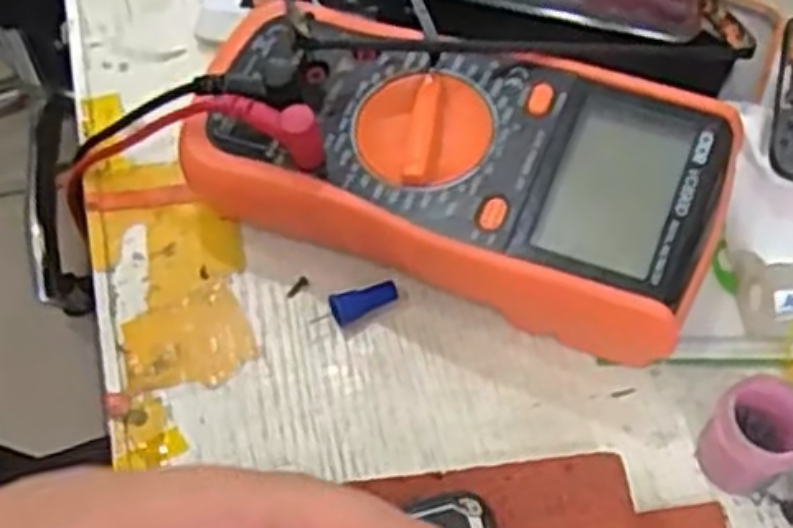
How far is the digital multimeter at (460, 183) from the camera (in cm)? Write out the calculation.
Edge pixels: (213, 60), (714, 250)
Physical size ≈ 18.2 cm
Size in pixels = √((714 − 213)² + (250 − 60)²) = 536 px
Focal length ≈ 1030 px
Distance from the camera = focal length × physical size / size in pixels = 1030 × 18.2 / 536 = 35.0 cm
